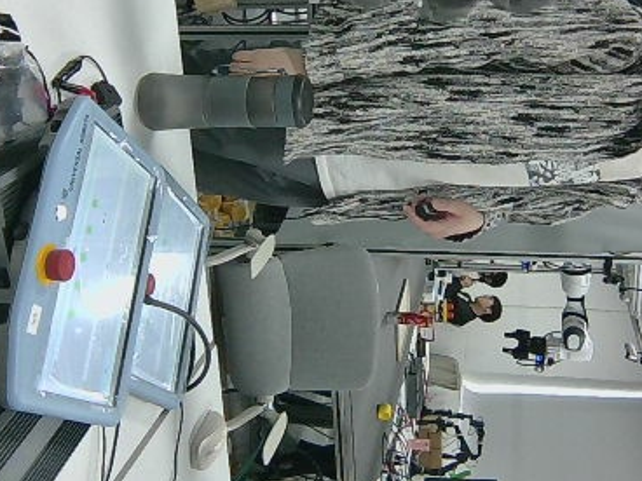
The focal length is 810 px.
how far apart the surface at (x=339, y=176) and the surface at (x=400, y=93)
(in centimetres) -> I get 22.7 centimetres.
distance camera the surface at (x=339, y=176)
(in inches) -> Roughly 56.9 inches from the viewpoint.
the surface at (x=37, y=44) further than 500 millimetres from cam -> Yes.
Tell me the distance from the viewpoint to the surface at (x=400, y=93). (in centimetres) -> Maybe 127.9 centimetres.
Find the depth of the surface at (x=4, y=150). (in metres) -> 0.782 metres.
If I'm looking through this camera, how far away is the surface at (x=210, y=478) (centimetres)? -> Somewhere near 145.1 centimetres.
